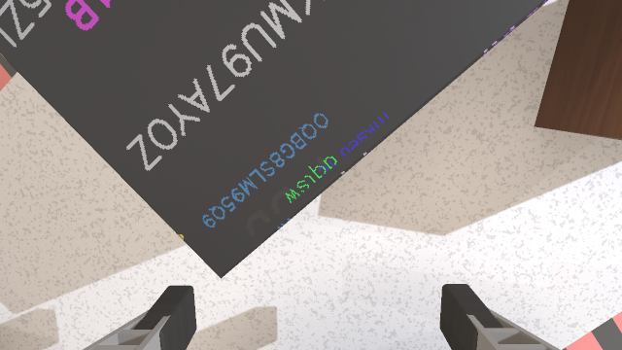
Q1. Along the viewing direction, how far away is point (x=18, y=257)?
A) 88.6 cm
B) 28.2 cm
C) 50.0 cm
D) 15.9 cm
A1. D) 15.9 cm

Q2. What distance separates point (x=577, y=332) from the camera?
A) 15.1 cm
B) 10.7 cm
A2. A) 15.1 cm

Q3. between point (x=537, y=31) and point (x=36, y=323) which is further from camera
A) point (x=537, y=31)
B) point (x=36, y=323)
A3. B) point (x=36, y=323)

